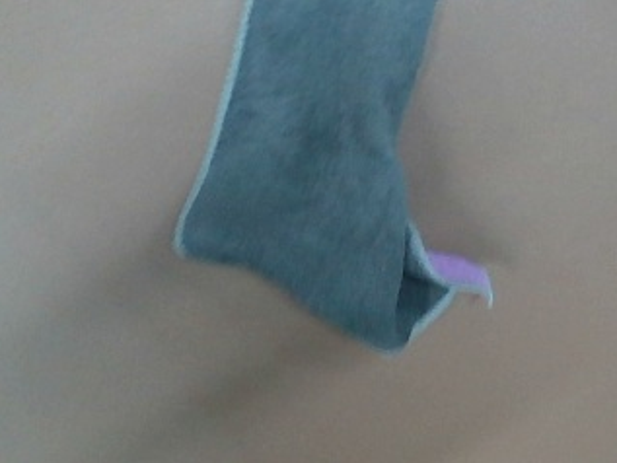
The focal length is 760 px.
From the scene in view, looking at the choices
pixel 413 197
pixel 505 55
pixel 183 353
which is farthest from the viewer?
pixel 183 353

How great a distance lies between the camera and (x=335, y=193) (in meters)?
0.415

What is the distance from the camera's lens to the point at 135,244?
0.434m

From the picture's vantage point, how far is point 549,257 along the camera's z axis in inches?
16.94

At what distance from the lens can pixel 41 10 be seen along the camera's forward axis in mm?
397

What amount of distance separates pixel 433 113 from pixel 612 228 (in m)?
0.127

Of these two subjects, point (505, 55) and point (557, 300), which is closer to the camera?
point (505, 55)

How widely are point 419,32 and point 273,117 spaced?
8.9cm

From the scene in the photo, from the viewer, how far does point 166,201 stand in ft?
1.399

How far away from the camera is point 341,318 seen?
429 millimetres

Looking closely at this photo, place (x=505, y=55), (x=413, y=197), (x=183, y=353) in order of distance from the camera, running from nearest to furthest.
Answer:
1. (x=505, y=55)
2. (x=413, y=197)
3. (x=183, y=353)

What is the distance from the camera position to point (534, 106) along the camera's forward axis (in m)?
0.404

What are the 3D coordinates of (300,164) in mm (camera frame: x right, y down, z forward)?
(-3, -36, 414)

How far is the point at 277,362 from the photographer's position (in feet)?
1.492

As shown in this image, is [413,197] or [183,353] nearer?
[413,197]

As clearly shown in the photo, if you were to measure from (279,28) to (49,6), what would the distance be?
0.114m

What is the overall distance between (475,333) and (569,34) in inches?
7.11

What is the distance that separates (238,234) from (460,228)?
0.125m

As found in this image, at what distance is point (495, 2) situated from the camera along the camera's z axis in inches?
15.26

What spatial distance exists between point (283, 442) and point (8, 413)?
16.3 centimetres

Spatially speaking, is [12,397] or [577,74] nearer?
[577,74]

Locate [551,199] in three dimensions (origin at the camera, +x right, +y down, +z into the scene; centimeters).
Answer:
(14.0, -1.9, 41.9)

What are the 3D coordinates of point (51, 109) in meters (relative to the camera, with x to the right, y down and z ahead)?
(-0.132, -0.063, 0.412)
